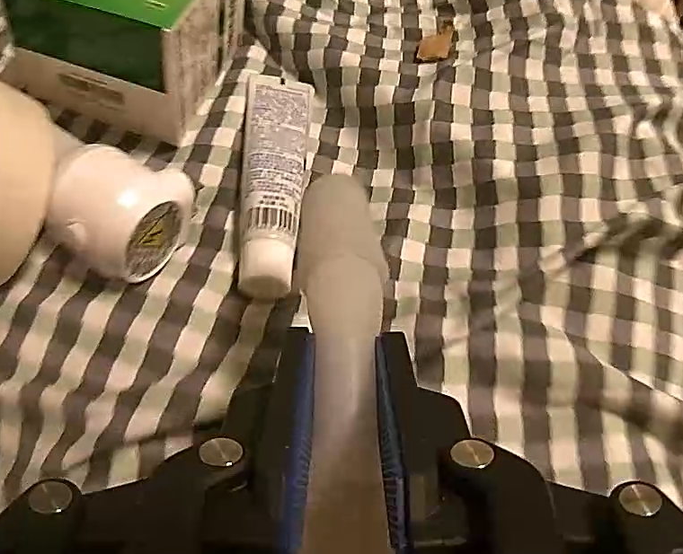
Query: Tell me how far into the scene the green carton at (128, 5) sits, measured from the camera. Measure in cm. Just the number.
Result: 17.7
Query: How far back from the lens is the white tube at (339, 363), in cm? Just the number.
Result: 12.7
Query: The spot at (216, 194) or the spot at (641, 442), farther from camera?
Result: spot at (216, 194)
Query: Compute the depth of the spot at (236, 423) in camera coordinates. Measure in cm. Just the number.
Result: 9.1
